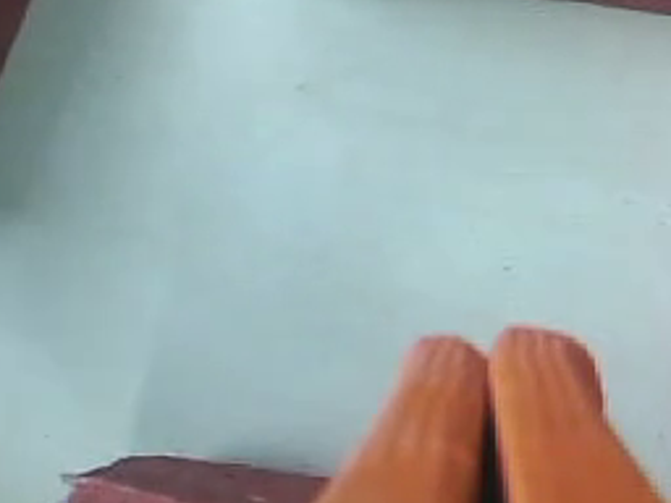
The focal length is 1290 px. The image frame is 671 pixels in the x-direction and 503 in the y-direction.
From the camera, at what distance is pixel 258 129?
1.070 ft

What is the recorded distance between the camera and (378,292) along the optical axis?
0.315 meters

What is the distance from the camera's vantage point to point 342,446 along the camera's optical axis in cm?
32.0

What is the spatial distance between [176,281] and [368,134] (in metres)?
0.062

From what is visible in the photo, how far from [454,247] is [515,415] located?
0.208 metres

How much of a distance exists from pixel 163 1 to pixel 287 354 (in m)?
0.095

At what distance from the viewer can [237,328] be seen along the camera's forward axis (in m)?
0.329

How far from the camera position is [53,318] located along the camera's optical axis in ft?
1.143

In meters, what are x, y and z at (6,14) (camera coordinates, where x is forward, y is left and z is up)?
(0.344, 0.085, 0.062)

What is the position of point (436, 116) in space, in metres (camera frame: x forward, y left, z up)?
(0.309, -0.024, 0.032)

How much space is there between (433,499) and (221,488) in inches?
8.27

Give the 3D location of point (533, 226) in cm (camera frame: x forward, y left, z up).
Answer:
(30.0, -4.6, 0.5)

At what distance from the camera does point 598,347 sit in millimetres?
296

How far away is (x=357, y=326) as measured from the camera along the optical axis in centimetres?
31.7

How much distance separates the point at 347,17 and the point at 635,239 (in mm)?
90

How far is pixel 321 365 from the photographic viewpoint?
32.1 cm

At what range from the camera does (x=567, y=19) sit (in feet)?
0.971
